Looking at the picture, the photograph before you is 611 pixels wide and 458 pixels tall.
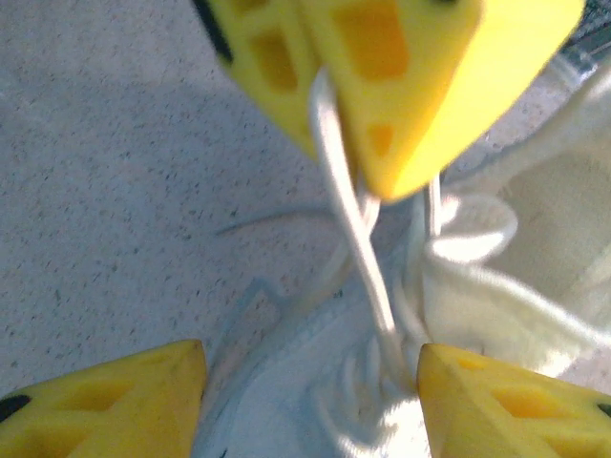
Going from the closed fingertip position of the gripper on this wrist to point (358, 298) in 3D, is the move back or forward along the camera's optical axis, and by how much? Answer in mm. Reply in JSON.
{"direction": "forward", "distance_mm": 55}

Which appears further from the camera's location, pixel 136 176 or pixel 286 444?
pixel 136 176

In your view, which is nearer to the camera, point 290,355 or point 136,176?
point 290,355

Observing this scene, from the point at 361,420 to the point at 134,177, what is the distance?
0.210m

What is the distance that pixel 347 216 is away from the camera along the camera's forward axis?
0.200 feet

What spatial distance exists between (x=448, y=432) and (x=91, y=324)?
0.215m

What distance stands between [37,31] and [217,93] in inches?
9.31

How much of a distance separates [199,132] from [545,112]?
7.85 inches

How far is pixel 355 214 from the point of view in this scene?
0.062 meters

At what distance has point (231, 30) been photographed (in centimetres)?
6.4

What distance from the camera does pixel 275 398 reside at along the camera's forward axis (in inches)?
5.76

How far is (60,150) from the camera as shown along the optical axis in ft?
0.925

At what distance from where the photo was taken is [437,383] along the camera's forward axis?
0.081 meters

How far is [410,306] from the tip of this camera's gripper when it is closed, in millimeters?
35

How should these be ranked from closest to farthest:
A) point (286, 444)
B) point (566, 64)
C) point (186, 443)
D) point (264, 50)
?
point (264, 50)
point (186, 443)
point (286, 444)
point (566, 64)

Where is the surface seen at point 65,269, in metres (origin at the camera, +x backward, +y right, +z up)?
(-0.241, -0.157, -0.027)

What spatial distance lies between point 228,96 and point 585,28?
20.0cm

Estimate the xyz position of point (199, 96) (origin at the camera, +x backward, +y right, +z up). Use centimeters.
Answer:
(-25.6, -7.4, 9.1)

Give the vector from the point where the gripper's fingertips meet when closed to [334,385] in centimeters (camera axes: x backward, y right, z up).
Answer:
(-3.8, 0.9, -2.1)

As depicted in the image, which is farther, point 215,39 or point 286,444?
point 286,444

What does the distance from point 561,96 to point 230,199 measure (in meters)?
0.182

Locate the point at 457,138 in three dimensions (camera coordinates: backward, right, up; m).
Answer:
(-0.061, 0.025, 0.015)

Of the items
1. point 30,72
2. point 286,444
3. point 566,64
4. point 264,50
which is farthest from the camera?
point 30,72

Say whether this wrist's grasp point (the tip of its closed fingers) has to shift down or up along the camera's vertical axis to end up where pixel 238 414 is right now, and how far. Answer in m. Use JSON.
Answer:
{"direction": "down", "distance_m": 0.041}

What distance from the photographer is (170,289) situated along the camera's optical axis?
8.35 inches

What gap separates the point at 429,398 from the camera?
86mm

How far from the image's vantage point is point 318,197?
0.204 m
